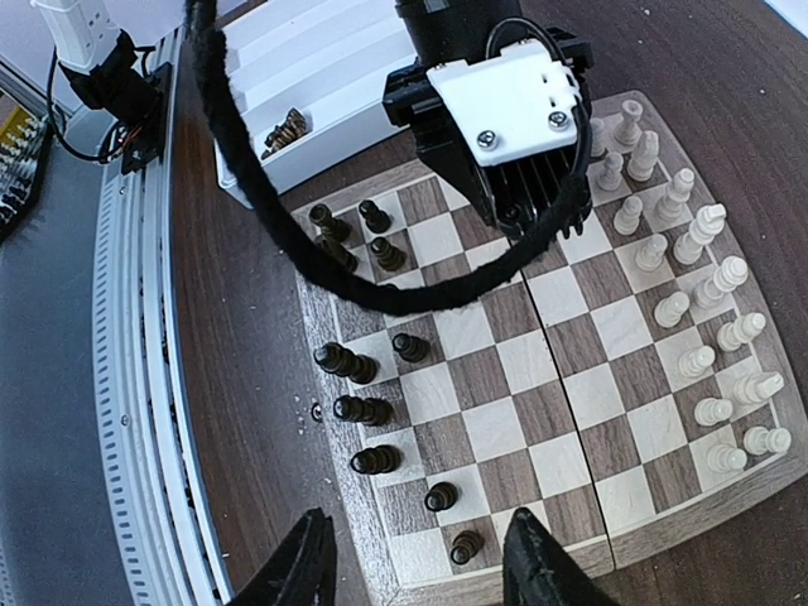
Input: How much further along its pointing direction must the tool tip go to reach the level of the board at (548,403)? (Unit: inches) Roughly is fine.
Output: It's 5 in.
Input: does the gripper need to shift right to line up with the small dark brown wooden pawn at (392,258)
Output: Nope
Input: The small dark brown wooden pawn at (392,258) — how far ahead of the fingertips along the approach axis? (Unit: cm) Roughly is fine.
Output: 19 cm from the fingertips.
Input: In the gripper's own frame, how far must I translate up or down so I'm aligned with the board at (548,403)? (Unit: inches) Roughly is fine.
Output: You'd move 2 in down.
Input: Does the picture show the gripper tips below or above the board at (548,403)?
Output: In the picture, the gripper tips are below the board at (548,403).
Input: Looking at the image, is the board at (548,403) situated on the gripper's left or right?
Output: Easy: right.
